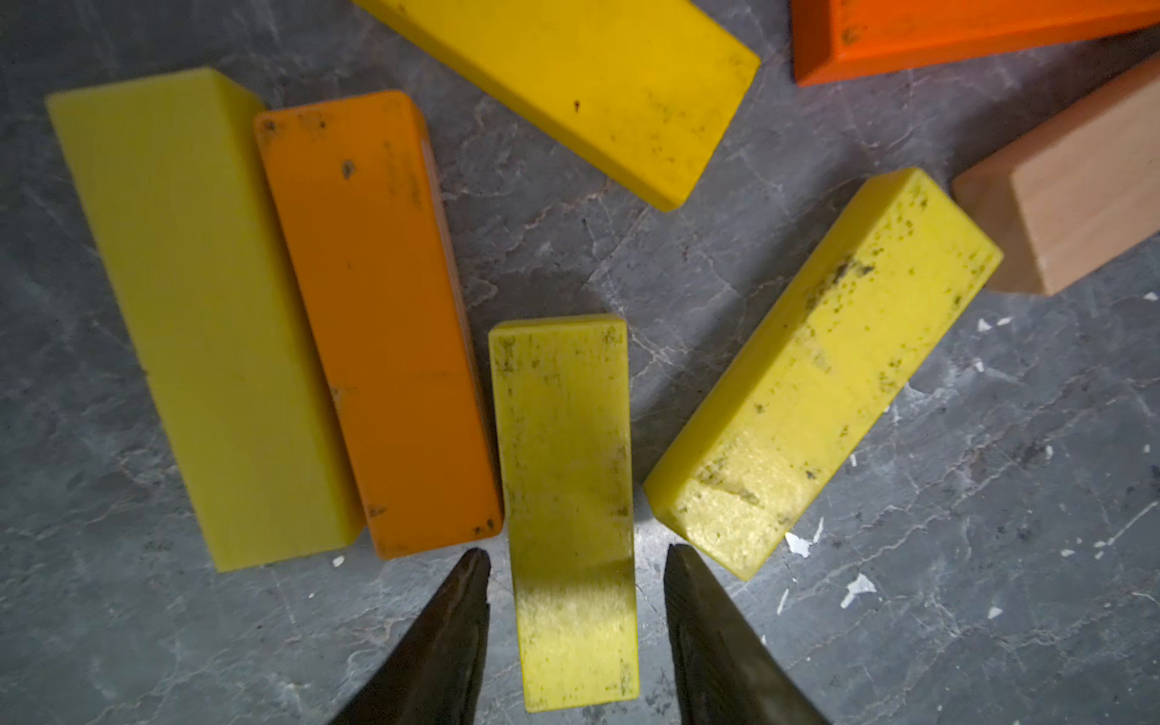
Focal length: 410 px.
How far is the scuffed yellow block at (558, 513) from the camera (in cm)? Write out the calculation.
Actual span ≈ 2.9 cm
Endpoints: (506, 518), (632, 507)
Span in pixels = √((632 - 506)² + (518 - 507)²) = 126 px
Distance = focal length · actual span / span in pixels = 410 · 2.9 / 126 = 9.4 cm
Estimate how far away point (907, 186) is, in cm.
8.2
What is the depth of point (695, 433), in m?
0.098
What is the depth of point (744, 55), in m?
0.075
